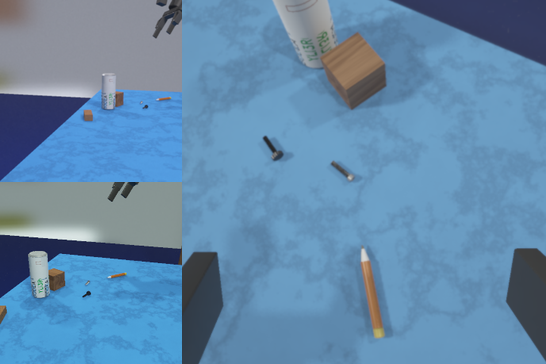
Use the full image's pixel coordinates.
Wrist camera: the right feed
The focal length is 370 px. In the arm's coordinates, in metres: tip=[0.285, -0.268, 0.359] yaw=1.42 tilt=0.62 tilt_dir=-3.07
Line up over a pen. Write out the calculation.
Pen: at (372, 295)
Spot straight below the gripper: (388, 274)
Error right in the picture ~ -0.017 m
Error up in the picture ~ -0.020 m
Picture right, in the arm's axes = (cos(yaw), sin(yaw)) = (cos(1.42), sin(1.42)) = (0.150, 0.989)
Picture up, in the arm's axes = (-sin(yaw), cos(yaw)) = (-0.989, 0.150)
Move = error right * picture right + error up * picture up = -0.017 * (0.150, 0.989) + (-0.020) * (-0.989, 0.150) = (0.017, -0.020) m
Target = tip + move = (0.285, -0.268) + (0.017, -0.020) = (0.302, -0.288) m
Length of the move = sqrt(0.017**2 + (-0.020)**2) = 0.026 m
Lined up already (within 0.02 m)? 0.026 >= 0.02, so no
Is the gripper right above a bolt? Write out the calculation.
Bolt: at (343, 171)
Spot straight below the gripper: (388, 274)
Error right in the picture ~ -0.045 m
Error up in the picture ~ 0.110 m
Picture right, in the arm's axes = (cos(yaw), sin(yaw)) = (cos(1.42), sin(1.42)) = (0.150, 0.989)
Picture up, in the arm's axes = (-sin(yaw), cos(yaw)) = (-0.989, 0.150)
Move = error right * picture right + error up * picture up = -0.045 * (0.150, 0.989) + 0.110 * (-0.989, 0.150) = (-0.116, -0.028) m
Target = tip + move = (0.285, -0.268) + (-0.116, -0.028) = (0.169, -0.296) m
Length of the move = sqrt((-0.116)**2 + (-0.028)**2) = 0.119 m
Lined up (within 0.02 m)? 0.119 >= 0.02, so no
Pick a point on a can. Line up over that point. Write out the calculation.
Can: at (302, 5)
Spot straight below the gripper: (388, 274)
Error right in the picture ~ -0.068 m
Error up in the picture ~ 0.248 m
Picture right, in the arm's axes = (cos(yaw), sin(yaw)) = (cos(1.42), sin(1.42)) = (0.150, 0.989)
Picture up, in the arm's axes = (-sin(yaw), cos(yaw)) = (-0.989, 0.150)
Move = error right * picture right + error up * picture up = -0.068 * (0.150, 0.989) + 0.248 * (-0.989, 0.150) = (-0.255, -0.030) m
Target = tip + move = (0.285, -0.268) + (-0.255, -0.030) = (0.030, -0.298) m
Length of the move = sqrt((-0.255)**2 + (-0.030)**2) = 0.257 m
Lined up already (within 0.02 m)? 0.257 >= 0.02, so no
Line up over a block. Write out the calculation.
Block: at (355, 71)
Spot straight below the gripper: (388, 274)
Error right in the picture ~ -0.024 m
Error up in the picture ~ 0.210 m
Picture right, in the arm's axes = (cos(yaw), sin(yaw)) = (cos(1.42), sin(1.42)) = (0.150, 0.989)
Picture up, in the arm's axes = (-sin(yaw), cos(yaw)) = (-0.989, 0.150)
Move = error right * picture right + error up * picture up = -0.024 * (0.150, 0.989) + 0.210 * (-0.989, 0.150) = (-0.211, 0.008) m
Target = tip + move = (0.285, -0.268) + (-0.211, 0.008) = (0.074, -0.260) m
Length of the move = sqrt((-0.211)**2 + 0.008**2) = 0.211 m
Lined up already (within 0.02 m)? 0.211 >= 0.02, so no
